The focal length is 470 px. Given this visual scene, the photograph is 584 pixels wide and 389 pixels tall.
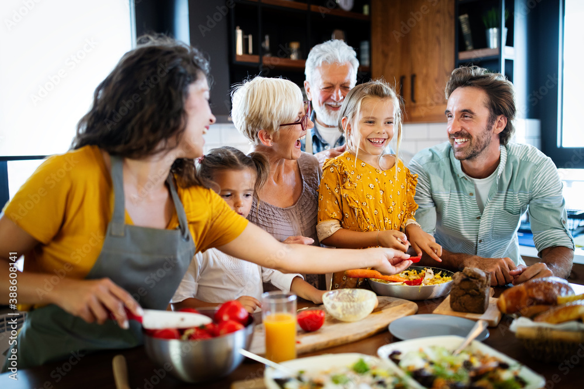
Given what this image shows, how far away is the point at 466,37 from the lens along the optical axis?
146 inches

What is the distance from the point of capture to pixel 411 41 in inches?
158

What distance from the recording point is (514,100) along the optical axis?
8.30ft

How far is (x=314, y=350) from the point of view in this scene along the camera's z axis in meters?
1.26

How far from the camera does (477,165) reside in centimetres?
249

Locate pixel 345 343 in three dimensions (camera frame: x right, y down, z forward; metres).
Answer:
(0.15, 0.42, 1.30)

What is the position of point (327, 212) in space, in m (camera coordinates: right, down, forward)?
(0.16, 0.08, 2.12)

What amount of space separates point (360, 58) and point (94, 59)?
234 cm

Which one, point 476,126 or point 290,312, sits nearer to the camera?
point 290,312

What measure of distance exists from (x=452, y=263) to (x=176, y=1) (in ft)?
8.74

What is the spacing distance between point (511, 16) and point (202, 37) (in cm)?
237

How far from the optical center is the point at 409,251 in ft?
7.32

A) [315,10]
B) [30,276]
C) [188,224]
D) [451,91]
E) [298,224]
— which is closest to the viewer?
[30,276]

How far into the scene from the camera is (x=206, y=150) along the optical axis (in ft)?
11.7

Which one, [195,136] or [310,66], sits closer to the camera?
[195,136]

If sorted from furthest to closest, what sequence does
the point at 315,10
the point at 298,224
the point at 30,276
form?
1. the point at 315,10
2. the point at 298,224
3. the point at 30,276

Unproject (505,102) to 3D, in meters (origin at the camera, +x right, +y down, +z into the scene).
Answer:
(1.15, -0.50, 2.51)

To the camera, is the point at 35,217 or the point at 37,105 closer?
the point at 35,217

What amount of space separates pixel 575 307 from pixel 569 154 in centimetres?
312

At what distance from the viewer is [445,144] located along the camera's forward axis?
2.66 m

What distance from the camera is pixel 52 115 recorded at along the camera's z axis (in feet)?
9.89

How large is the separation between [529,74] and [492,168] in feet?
5.97

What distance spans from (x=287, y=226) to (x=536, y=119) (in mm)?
2830
